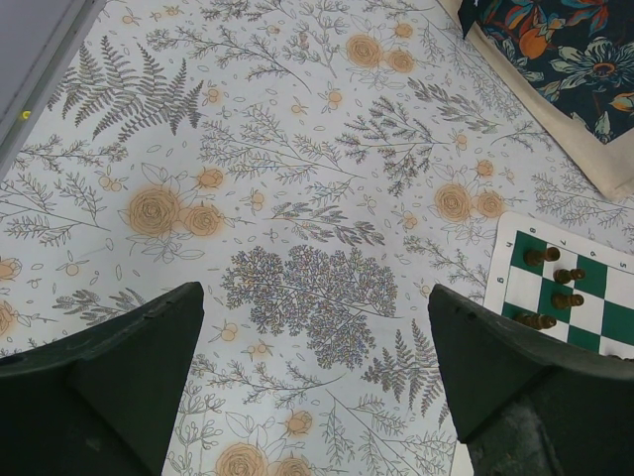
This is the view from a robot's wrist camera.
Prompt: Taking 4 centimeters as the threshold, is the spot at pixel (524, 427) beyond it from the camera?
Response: Yes.

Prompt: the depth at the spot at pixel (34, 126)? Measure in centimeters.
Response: Approximately 32.4 centimeters.

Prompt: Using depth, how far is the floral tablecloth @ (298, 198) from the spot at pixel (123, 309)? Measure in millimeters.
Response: Approximately 173 millimeters.

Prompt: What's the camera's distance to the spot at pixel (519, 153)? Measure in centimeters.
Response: Approximately 41.0 centimeters.

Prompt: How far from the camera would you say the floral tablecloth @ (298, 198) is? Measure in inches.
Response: Approximately 13.9 inches.

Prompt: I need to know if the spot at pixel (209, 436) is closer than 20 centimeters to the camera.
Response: No.

